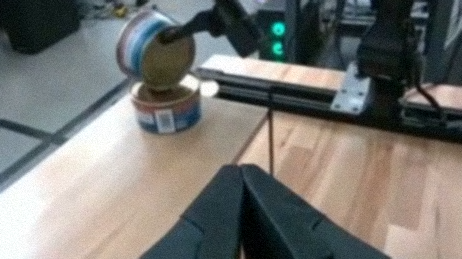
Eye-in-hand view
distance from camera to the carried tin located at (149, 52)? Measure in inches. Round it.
18 inches
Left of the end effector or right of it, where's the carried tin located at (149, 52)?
left
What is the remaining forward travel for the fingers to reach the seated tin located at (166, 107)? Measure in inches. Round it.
13 inches
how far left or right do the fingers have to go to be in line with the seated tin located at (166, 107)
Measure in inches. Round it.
left 2 inches
